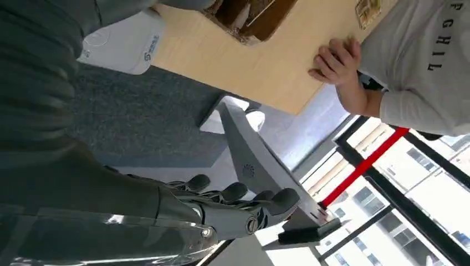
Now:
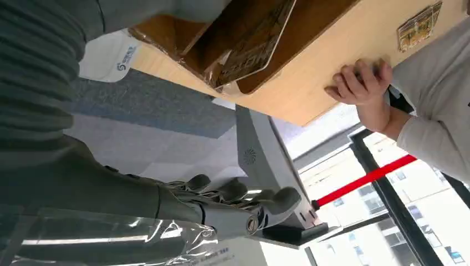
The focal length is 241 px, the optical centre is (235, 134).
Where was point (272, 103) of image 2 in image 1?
[268, 91]
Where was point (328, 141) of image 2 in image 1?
[316, 149]
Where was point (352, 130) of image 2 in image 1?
[335, 134]
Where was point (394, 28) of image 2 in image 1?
[352, 8]
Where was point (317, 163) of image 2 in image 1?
[311, 173]
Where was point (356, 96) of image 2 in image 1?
[336, 72]
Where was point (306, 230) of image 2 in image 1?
[321, 227]
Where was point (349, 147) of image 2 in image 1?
[336, 150]
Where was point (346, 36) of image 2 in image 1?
[317, 19]
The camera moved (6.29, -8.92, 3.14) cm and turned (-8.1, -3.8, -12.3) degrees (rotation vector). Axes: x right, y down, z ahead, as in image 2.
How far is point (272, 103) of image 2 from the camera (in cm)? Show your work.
Same point in image 1: (268, 91)
Lens distortion: small
Without the rotation = (268, 91) rotated by (8.1, 3.8, 12.3) degrees = (298, 64)
Parallax in y = 64 - 103 = -39 px
Pixels from centre = 64 - 134 = -70 px
Depth = (focal length * move down - pixels from centre * move ahead) / parallax = (241 * (-8.92) - (-70) * 3.14) / (-39) = (-2149.72 - (-219.8)) / (-39) = -1929.92 / (-39) = 49.5 cm
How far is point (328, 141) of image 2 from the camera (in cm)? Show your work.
Same point in image 1: (316, 149)
Lens distortion: small
Without the rotation = (316, 149) rotated by (8.1, 3.8, 12.3) degrees = (332, 134)
Parallax in y = 134 - 141 = -7 px, too small to triangulate
Depth by eye ≈ 336.1 cm
